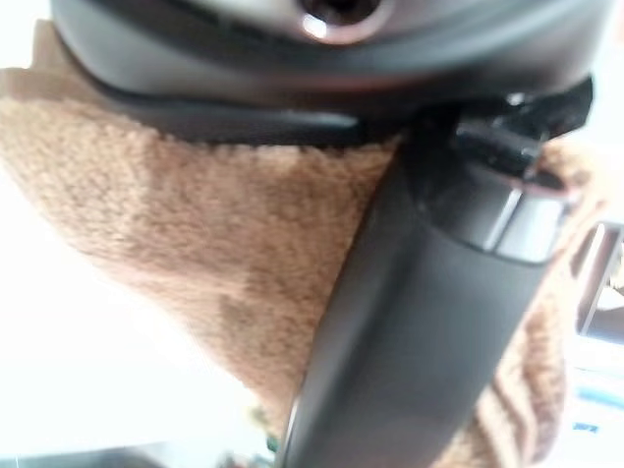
What's the camera depth reading for the spot at pixel (573, 236)?
58 mm
What's the camera depth reading for the spot at pixel (321, 14)?
41 mm
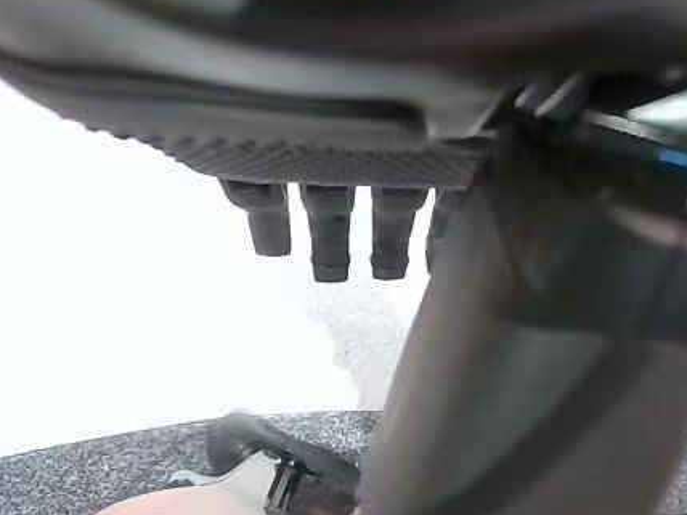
What's the camera depth reading for the spot at pixel (490, 464)?
58 mm
What's the camera depth reading for the spot at pixel (325, 453)?
477 mm
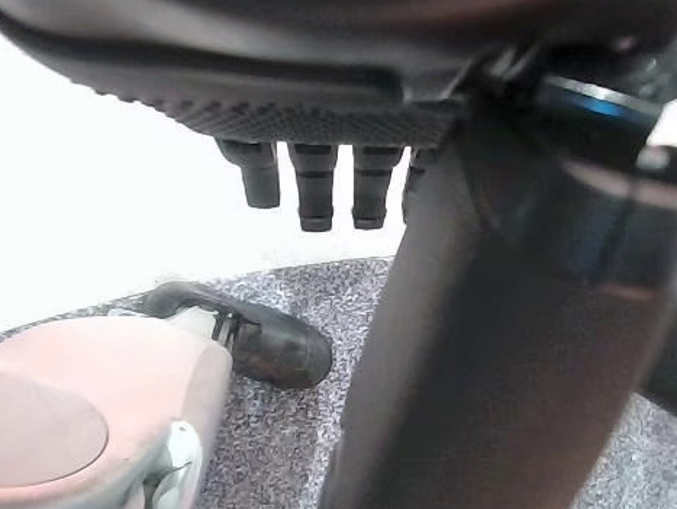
What's the camera depth reading for the spot at pixel (408, 382)?
64 mm
What's the camera depth reading for the spot at pixel (145, 290)?
448 mm
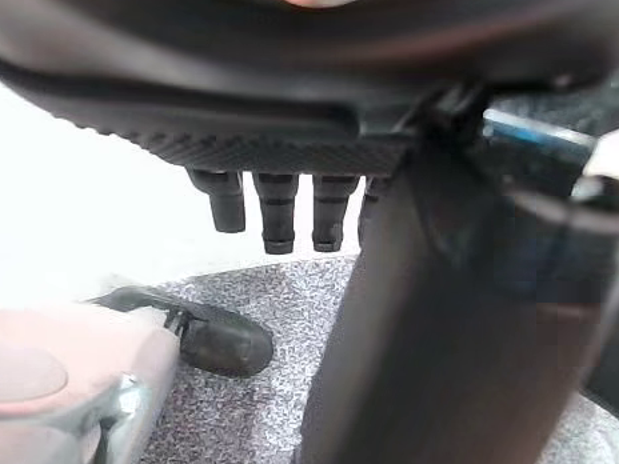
What's the camera depth reading for the spot at pixel (470, 352)?
54 mm
What's the camera depth reading for the spot at pixel (227, 418)?
447 mm
